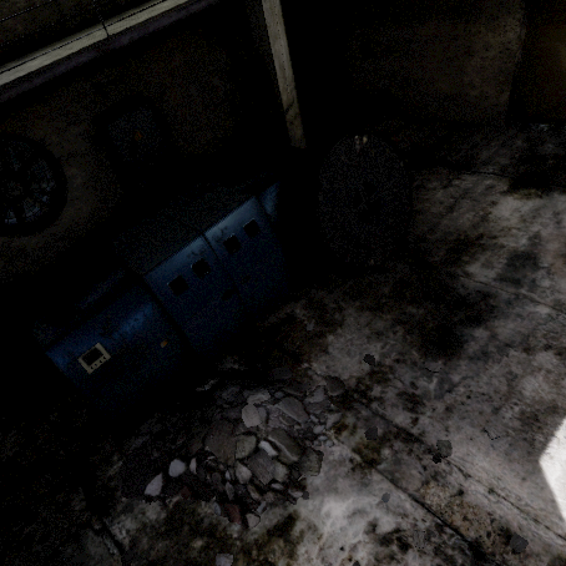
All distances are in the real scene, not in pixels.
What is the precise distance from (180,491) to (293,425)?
1.65 metres

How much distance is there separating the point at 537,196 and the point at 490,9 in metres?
3.93

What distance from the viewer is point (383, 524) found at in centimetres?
424

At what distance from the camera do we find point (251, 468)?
4.62 metres

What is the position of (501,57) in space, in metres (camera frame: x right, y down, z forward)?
(4.41, -4.58, 8.75)

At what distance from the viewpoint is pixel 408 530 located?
416 cm

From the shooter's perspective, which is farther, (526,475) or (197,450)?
(197,450)

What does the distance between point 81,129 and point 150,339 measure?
6120 mm

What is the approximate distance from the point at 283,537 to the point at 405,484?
1.46 m

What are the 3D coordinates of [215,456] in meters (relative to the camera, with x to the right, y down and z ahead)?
(-0.86, 2.15, 4.79)

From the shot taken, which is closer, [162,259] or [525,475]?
[525,475]

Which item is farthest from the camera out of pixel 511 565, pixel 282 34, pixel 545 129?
pixel 545 129

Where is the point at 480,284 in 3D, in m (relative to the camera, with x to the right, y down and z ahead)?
(2.94, 0.05, 6.34)

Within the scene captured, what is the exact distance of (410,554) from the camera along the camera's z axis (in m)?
4.01

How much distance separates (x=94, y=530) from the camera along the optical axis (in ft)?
15.3

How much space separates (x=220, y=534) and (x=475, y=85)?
1006 cm

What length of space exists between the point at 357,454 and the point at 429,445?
0.82 meters

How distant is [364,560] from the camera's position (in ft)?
13.2

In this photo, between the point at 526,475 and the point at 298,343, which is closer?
the point at 526,475

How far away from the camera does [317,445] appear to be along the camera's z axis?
496 cm

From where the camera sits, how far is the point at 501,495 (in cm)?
426

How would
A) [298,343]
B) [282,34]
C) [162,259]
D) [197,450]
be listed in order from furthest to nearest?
[282,34] → [298,343] → [162,259] → [197,450]

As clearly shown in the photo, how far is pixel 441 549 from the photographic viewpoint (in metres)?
4.00
